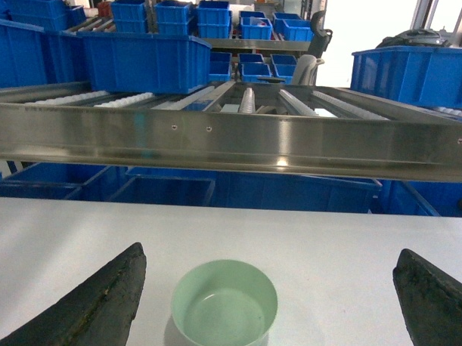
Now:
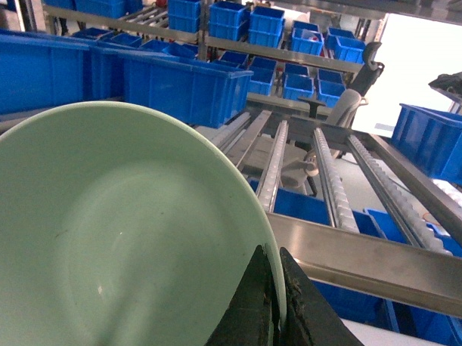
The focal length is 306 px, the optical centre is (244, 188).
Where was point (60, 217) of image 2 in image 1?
out of view
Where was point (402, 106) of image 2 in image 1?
[354, 54]
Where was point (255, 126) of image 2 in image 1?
[222, 87]
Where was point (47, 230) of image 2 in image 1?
out of view
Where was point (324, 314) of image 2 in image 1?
on the gripper
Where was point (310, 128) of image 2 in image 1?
[275, 92]
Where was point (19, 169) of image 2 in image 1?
out of view
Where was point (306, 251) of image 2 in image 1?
[294, 145]
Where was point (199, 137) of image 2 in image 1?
moved
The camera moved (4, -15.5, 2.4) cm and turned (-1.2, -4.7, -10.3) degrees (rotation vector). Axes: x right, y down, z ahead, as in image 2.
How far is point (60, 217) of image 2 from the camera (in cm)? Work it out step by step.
In image 1: out of view, so can't triangulate
Estimated depth ≈ 12.8 cm
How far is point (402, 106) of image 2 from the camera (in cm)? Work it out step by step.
In image 1: (354, 54)
Lens distortion: small
With the camera's turn undone = (354, 54) rotated by (1.2, 4.7, 10.3) degrees = (409, 66)
Parallax in y = 66 - 106 = -40 px
Pixels from centre = 66 - 188 = -122 px
Depth = (focal length · move down - pixels from centre · move ahead) / parallax = (306 · (-15.5) - (-122) · 2.4) / (-40) = (-4743 - (-292.8)) / (-40) = -4450.2 / (-40) = 111.3 cm
